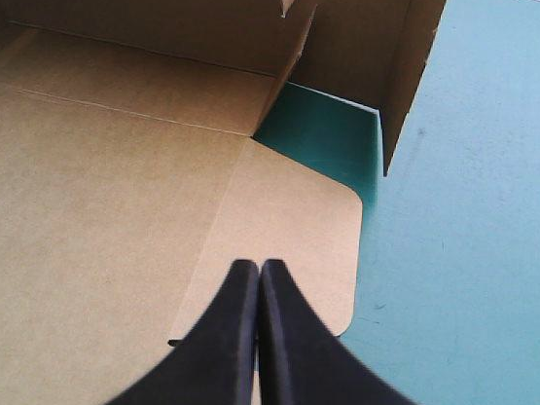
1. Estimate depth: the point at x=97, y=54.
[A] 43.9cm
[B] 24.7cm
A
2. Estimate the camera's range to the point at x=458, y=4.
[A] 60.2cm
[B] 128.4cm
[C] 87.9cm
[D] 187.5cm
A
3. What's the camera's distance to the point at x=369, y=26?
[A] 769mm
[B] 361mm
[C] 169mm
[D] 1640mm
B
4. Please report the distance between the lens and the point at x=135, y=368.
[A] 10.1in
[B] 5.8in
A
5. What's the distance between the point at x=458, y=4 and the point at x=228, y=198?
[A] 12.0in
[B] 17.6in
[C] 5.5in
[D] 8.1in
B
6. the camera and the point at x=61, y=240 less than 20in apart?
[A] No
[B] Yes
B
